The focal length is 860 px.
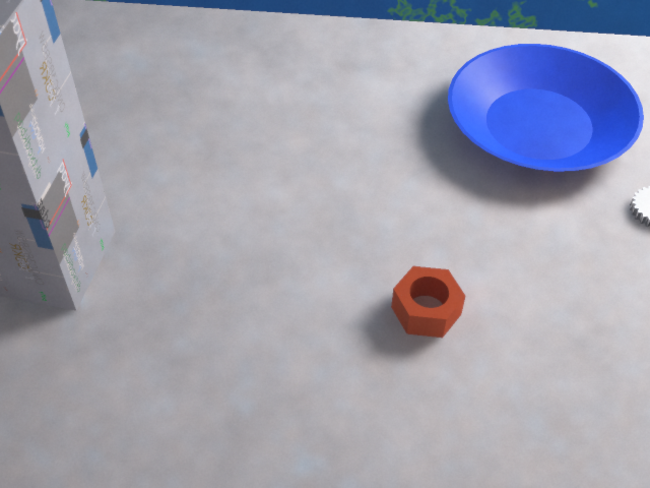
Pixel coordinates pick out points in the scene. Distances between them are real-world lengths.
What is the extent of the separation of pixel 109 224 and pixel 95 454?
0.534ft

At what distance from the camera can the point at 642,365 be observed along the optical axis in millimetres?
526

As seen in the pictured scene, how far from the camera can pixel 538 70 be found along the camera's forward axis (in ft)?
2.243

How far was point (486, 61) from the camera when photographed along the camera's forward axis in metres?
0.677

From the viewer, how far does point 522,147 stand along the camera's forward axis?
0.639 m

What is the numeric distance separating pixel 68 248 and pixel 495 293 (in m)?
0.270

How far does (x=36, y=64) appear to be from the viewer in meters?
0.441

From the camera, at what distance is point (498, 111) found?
0.665 m

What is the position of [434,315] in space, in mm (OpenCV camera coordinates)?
(66, 43, 523)

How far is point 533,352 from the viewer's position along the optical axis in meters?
0.531

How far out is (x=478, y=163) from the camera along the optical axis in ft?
2.082

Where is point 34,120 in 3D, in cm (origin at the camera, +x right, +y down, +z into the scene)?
(-15.4, -6.5, 44.9)

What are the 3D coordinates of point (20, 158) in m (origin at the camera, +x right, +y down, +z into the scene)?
(-0.158, -0.045, 0.442)

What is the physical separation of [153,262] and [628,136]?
0.346 meters

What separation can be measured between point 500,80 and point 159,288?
31.4 cm

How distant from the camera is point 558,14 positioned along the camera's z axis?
903mm

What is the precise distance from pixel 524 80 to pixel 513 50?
26mm
